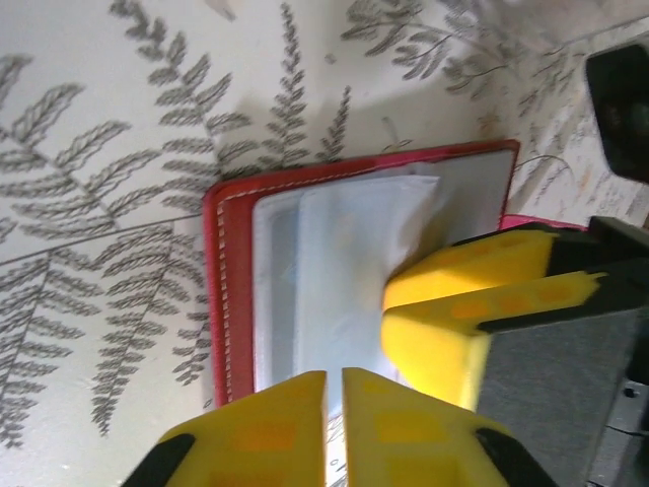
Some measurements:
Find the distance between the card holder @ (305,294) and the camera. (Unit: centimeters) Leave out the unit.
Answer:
12.2
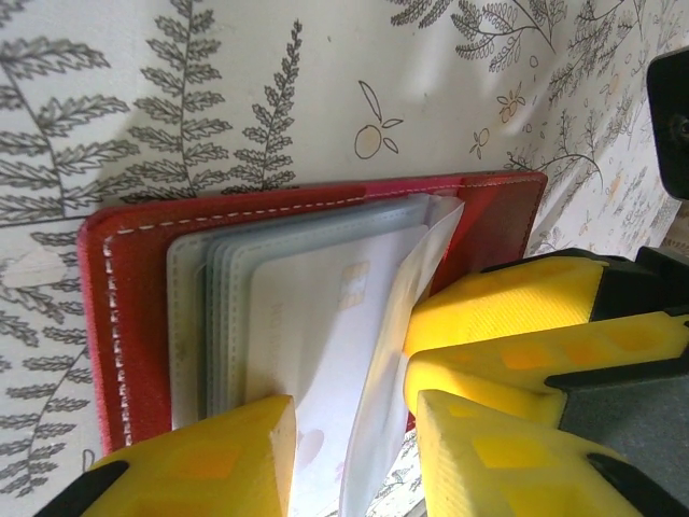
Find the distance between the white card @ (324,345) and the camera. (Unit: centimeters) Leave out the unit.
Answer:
9.6
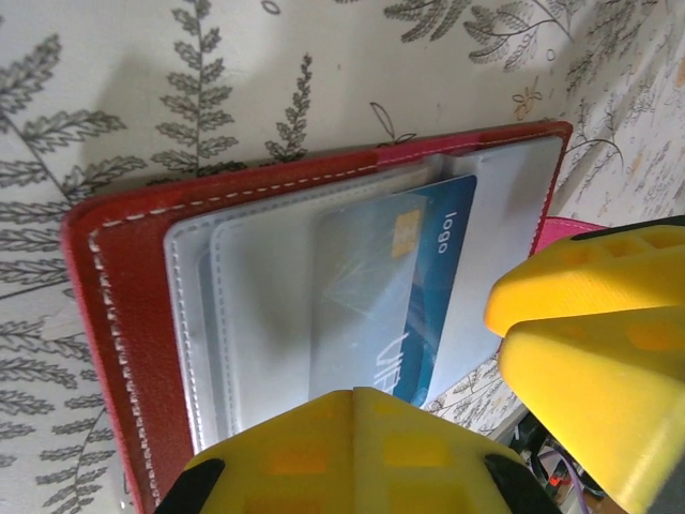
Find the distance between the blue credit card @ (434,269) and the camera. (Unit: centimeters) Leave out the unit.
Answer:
11.7
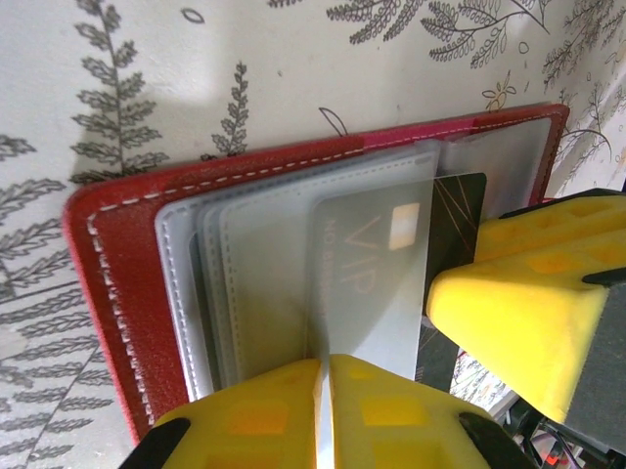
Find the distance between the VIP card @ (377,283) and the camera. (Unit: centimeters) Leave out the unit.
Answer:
9.5
